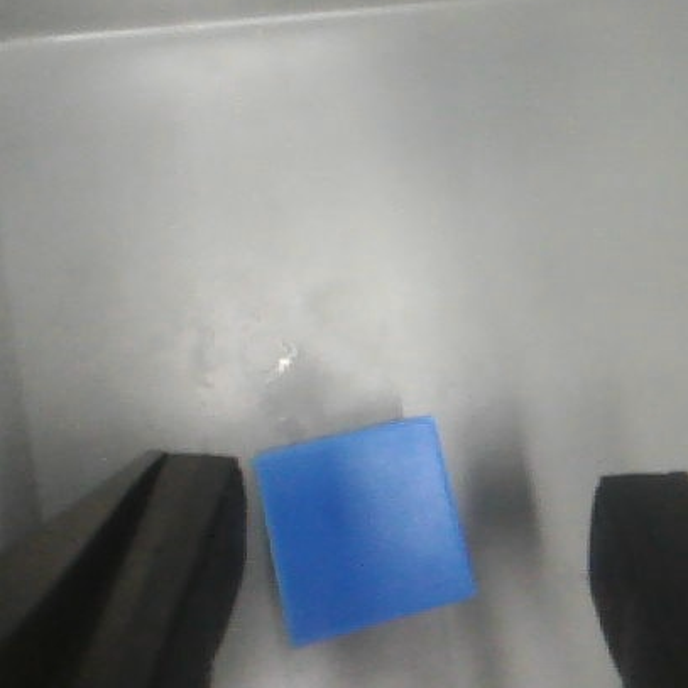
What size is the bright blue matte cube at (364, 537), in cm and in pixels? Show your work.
Actual span ~ 3.5 cm
Endpoints: (340, 435), (384, 621)
Span in pixels = sqrt((384 - 340)**2 + (621 - 435)**2) = 191 px
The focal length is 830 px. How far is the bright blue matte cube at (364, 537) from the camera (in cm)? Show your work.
Depth = focal length * actual span / span in pixels = 830 * 3.5 / 191 = 15.2 cm
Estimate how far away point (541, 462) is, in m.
0.194
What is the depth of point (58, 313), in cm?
18.6
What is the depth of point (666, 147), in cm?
21.0
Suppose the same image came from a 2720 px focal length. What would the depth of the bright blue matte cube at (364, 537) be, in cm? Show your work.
Depth = focal length * actual span / span in pixels = 2720 * 3.5 / 191 = 49.8 cm
